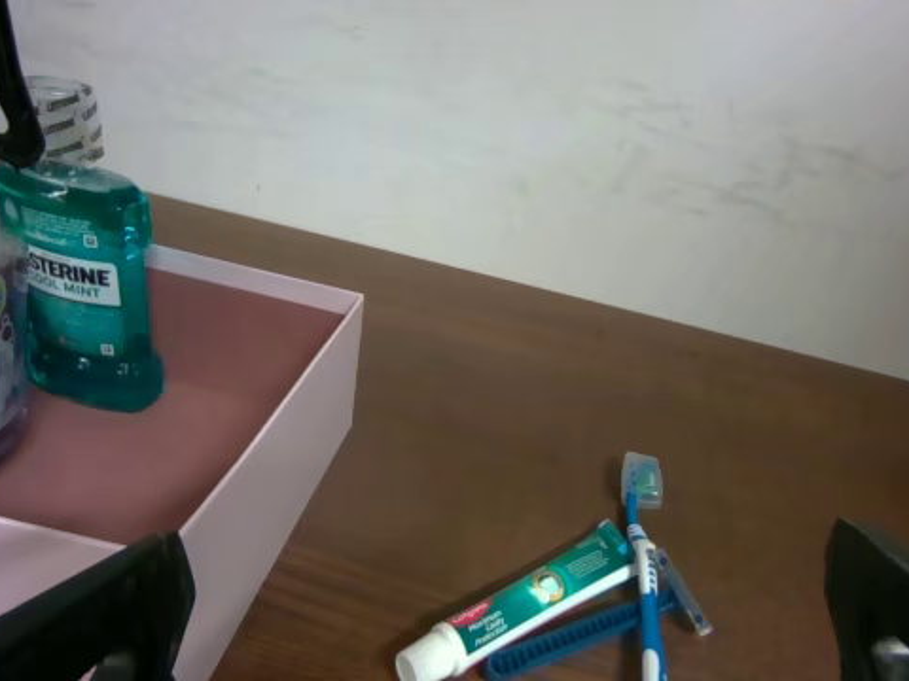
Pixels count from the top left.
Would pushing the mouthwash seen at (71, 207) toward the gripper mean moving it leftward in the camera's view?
no

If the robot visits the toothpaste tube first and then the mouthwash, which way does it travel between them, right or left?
left

